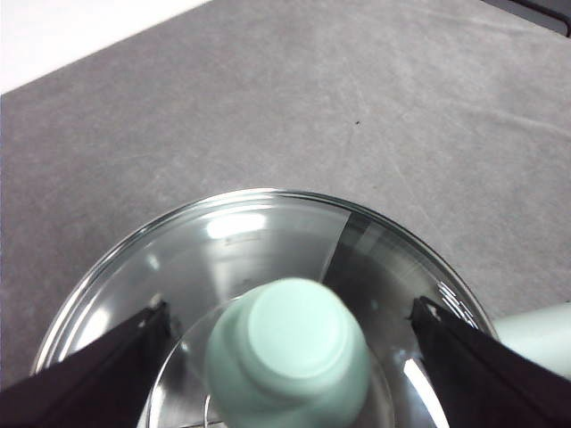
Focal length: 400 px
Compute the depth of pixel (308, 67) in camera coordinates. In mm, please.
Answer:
488
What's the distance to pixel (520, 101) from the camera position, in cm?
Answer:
48.5
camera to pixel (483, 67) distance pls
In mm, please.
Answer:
522
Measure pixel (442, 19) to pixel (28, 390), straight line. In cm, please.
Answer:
65.8
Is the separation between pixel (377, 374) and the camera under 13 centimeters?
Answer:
no
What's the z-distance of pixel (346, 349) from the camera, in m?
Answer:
0.107
